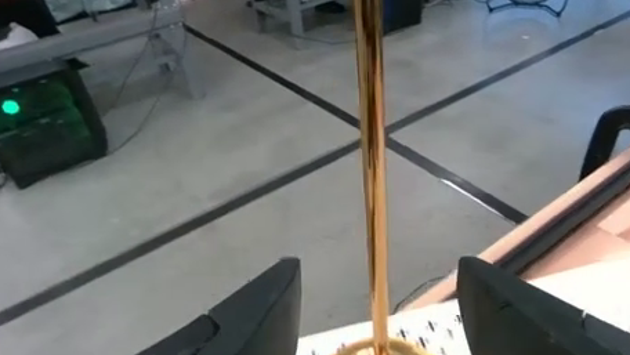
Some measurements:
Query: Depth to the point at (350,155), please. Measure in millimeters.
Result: 2259mm.
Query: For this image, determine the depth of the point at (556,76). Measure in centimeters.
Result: 259.6cm.
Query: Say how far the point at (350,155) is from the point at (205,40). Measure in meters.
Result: 2.244m.
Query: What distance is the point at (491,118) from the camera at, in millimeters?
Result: 2310mm.
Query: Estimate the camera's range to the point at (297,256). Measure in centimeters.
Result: 173.0cm.
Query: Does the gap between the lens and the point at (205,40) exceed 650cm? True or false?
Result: False.
